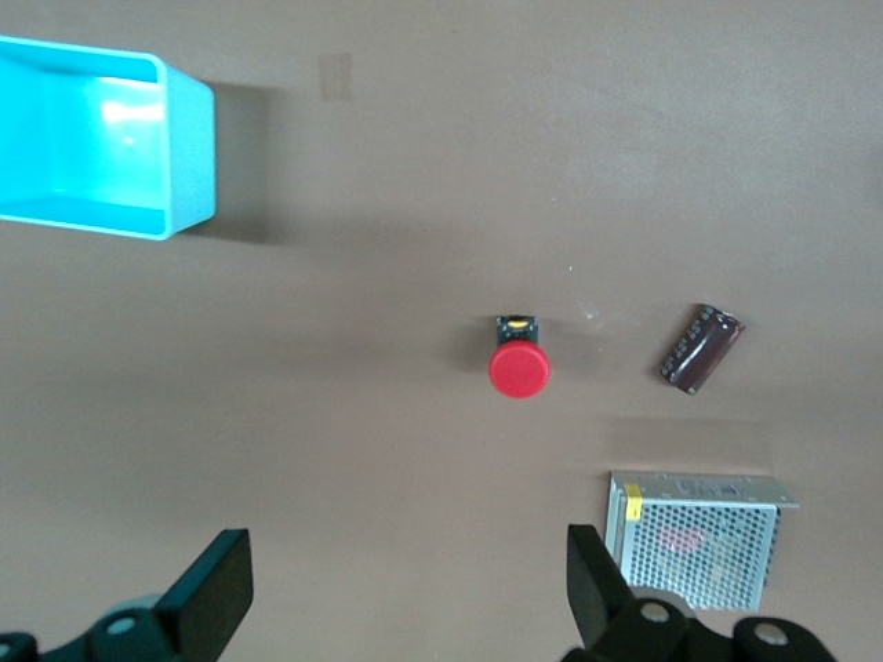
Operator: Horizontally in the photo, is the path from the dark capacitor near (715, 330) to the red button to the right or to the left?
(A) left
(B) right
Robot: A
Operator: Is the width of the red button over 1.5 cm?
(A) Yes
(B) No
Robot: A
